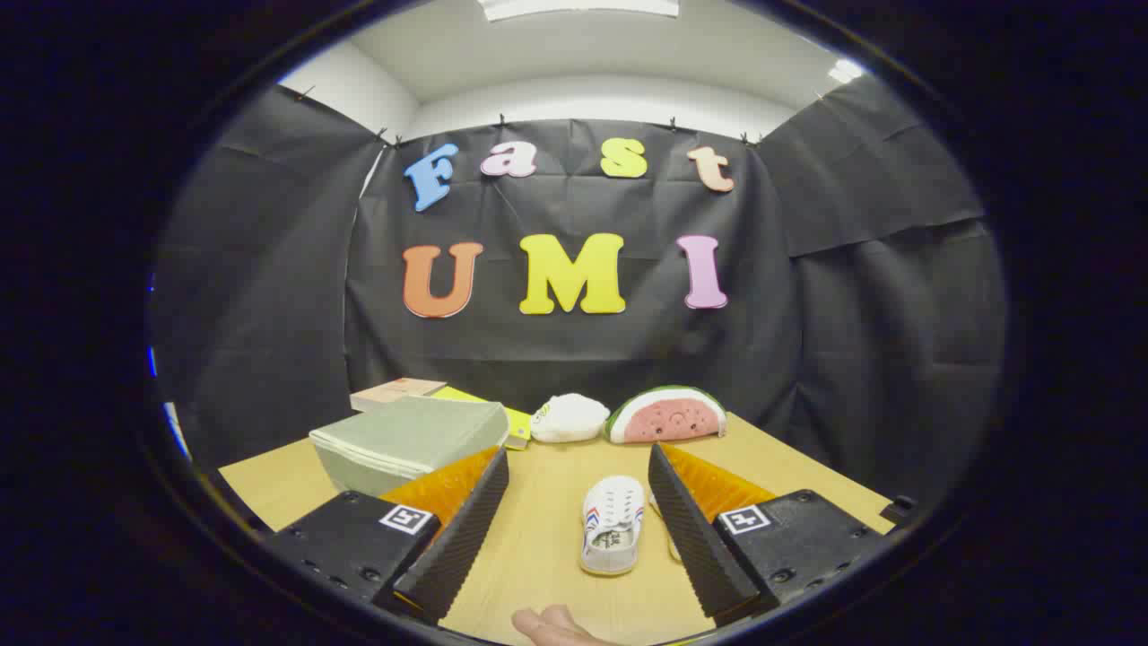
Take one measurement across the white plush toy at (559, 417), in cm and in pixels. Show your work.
Real span ≈ 17.7 cm
Edges: (532, 417), (607, 417)
Apparent span = 607 - 532 = 75 px
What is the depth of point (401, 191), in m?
0.900
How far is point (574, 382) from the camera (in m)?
0.932
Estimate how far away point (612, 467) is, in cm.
50.0
